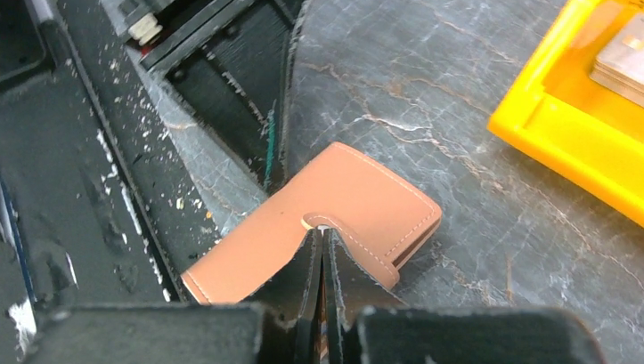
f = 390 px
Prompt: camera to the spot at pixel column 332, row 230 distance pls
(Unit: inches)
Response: roughly 5.5 inches

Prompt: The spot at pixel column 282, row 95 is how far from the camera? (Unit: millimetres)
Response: roughly 184 millimetres

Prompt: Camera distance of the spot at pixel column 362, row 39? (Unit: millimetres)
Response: roughly 266 millimetres

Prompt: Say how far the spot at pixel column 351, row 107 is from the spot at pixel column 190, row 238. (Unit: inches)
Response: roughly 4.9 inches

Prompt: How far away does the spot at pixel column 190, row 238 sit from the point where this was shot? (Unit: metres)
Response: roughly 0.223 metres

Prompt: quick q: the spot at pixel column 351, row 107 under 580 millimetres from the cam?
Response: yes

